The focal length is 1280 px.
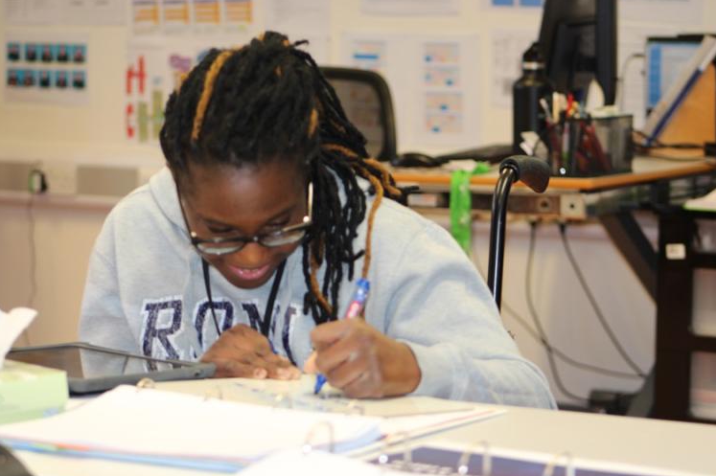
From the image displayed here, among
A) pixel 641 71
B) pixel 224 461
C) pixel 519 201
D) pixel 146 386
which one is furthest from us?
pixel 641 71

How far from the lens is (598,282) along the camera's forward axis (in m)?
3.83

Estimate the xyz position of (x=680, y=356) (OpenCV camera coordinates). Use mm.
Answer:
(747, 276, 2976)

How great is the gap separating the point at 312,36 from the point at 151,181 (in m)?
2.33

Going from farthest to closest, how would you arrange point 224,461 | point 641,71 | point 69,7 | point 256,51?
point 69,7 → point 641,71 → point 256,51 → point 224,461

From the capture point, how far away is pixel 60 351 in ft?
4.63

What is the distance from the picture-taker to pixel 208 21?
168 inches

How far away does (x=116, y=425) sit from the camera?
1.16 metres

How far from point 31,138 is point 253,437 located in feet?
12.1

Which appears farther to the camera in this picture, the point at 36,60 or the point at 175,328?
the point at 36,60

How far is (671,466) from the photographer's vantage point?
1.09 metres

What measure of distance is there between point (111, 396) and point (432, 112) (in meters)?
2.80

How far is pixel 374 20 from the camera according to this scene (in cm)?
400

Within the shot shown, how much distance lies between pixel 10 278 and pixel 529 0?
218cm

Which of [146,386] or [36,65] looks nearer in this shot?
[146,386]

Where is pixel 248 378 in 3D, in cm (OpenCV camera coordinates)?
(-12, 16, 144)

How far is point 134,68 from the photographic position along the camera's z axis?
4.39 m

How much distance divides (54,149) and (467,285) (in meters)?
3.18

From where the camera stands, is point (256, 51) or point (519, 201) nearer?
point (256, 51)

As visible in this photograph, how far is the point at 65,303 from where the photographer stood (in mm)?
4584

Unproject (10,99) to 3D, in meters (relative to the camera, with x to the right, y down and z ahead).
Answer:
(-1.26, -0.50, 4.62)

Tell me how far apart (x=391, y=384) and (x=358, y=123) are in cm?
210

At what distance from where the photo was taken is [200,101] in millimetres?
1546
